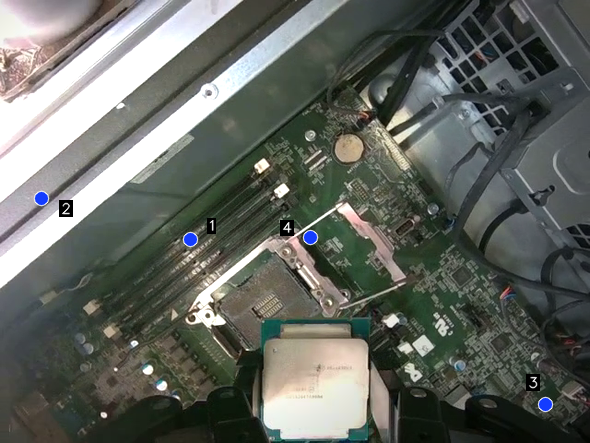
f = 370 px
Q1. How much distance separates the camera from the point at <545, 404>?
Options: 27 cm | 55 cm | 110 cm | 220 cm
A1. 27 cm

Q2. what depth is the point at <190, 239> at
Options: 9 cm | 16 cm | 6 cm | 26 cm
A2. 26 cm

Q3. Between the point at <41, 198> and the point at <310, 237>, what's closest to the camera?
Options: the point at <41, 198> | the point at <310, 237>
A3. the point at <41, 198>

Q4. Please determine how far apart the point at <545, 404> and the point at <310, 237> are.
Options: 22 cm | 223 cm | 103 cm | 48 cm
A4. 22 cm

